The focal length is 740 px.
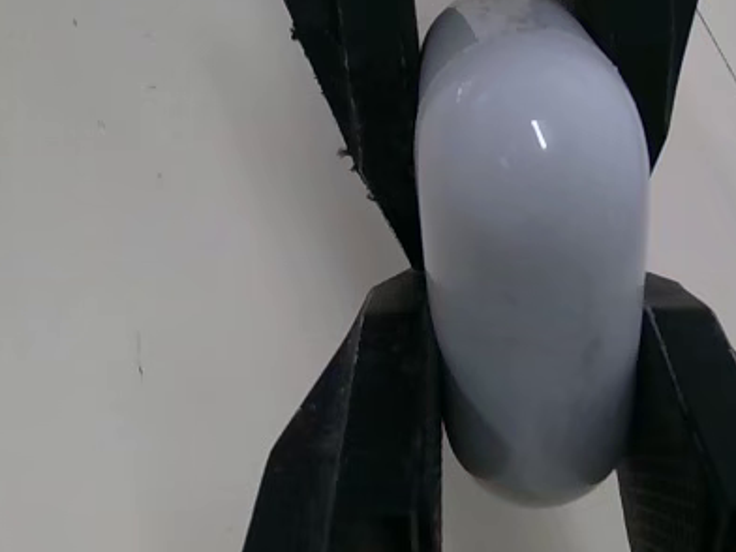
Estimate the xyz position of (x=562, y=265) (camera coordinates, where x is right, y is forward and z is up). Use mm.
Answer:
(17, 63, 1)

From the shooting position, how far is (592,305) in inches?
2.55

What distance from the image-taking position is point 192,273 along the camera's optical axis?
194mm

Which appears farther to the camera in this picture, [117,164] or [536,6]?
[117,164]

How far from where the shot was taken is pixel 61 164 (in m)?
0.198

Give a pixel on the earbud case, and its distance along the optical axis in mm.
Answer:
(532, 305), 65 mm

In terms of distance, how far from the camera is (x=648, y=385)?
70 mm

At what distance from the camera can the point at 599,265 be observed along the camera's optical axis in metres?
0.063

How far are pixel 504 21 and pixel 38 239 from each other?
154mm

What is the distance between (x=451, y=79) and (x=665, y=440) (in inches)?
1.50

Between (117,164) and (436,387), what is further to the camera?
(117,164)

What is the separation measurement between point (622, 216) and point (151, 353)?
0.145 meters

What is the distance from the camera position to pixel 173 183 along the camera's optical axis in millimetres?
202

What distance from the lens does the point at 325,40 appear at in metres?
0.078

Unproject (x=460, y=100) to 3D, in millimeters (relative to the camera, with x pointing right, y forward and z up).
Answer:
(8, 64, 16)

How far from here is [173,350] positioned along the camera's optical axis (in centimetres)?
18.6

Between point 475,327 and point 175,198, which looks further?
point 175,198

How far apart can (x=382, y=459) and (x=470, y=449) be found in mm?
16
